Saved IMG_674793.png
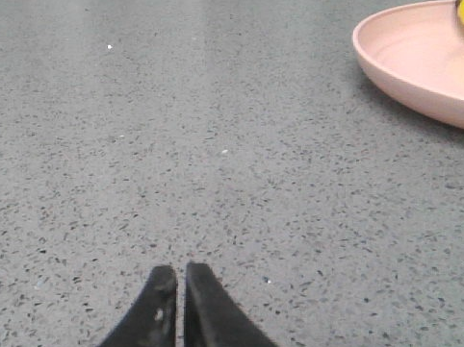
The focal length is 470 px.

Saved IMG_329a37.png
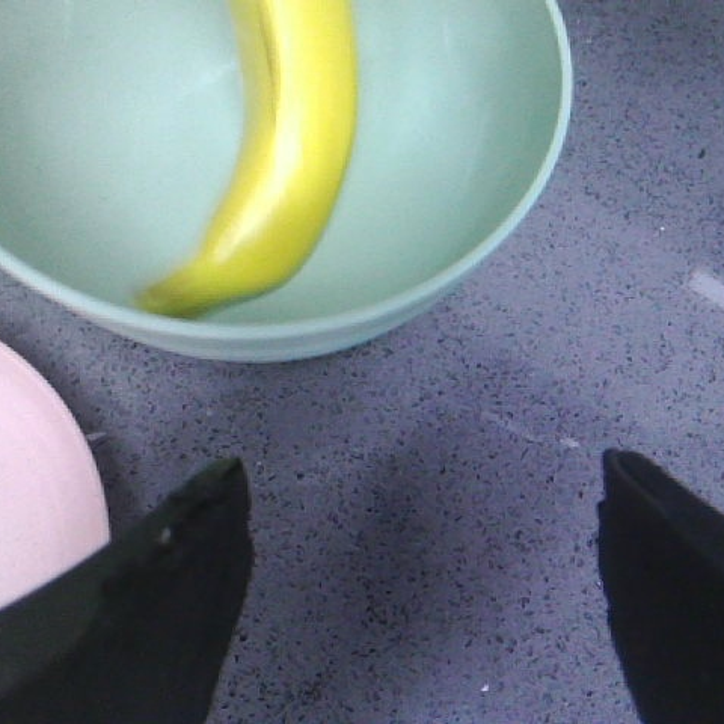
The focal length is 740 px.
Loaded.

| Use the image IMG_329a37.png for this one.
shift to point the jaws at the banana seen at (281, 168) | left by 5 centimeters; up by 4 centimeters |
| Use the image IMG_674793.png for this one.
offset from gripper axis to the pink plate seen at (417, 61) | right by 17 centimeters; up by 4 centimeters |
